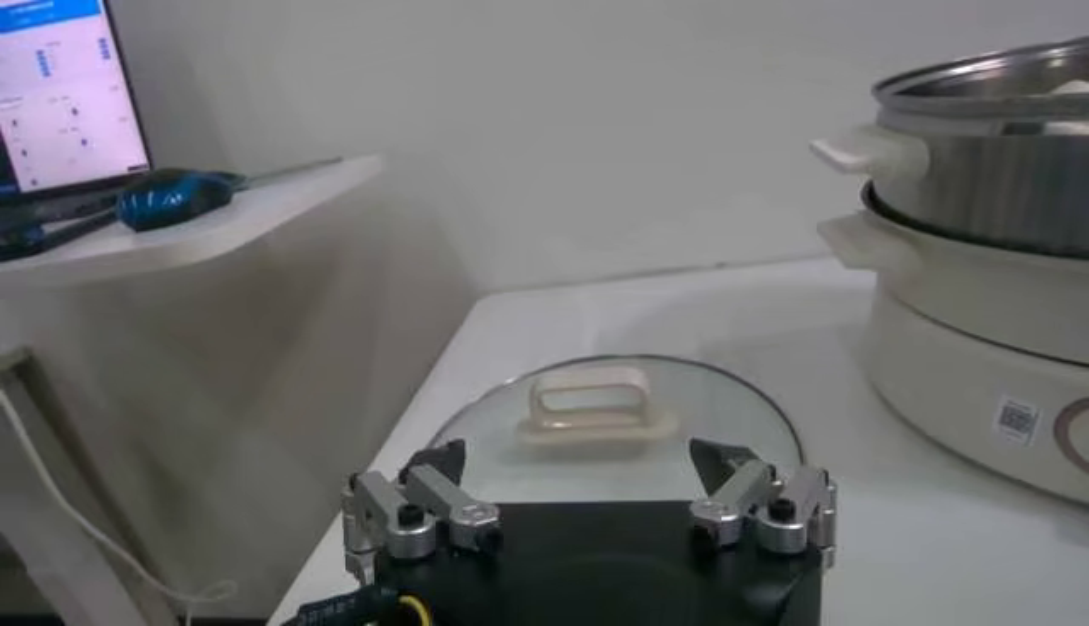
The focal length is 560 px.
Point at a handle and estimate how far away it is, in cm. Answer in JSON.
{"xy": [878, 153], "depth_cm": 31.0}
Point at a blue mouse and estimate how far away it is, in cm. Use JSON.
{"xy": [176, 194], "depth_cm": 39.4}
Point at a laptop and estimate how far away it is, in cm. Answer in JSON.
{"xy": [74, 147], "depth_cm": 63.6}
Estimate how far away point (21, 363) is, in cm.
92.3
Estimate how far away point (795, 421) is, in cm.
40.8
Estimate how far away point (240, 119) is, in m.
0.712
